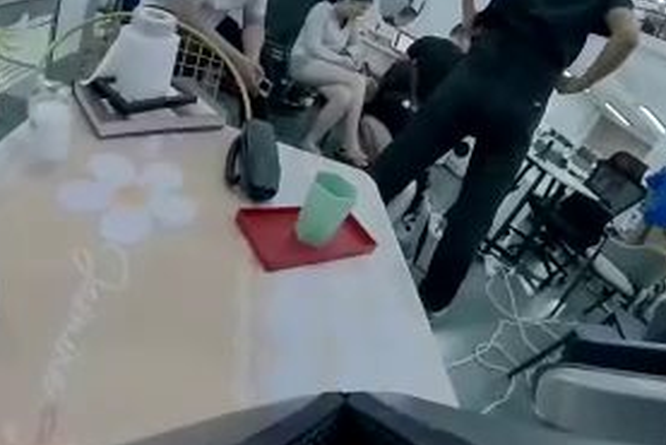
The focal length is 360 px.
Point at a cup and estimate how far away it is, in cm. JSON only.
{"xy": [325, 208], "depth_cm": 46.9}
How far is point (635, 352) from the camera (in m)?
0.167
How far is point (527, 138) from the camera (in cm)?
119.4
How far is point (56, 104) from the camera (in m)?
0.373
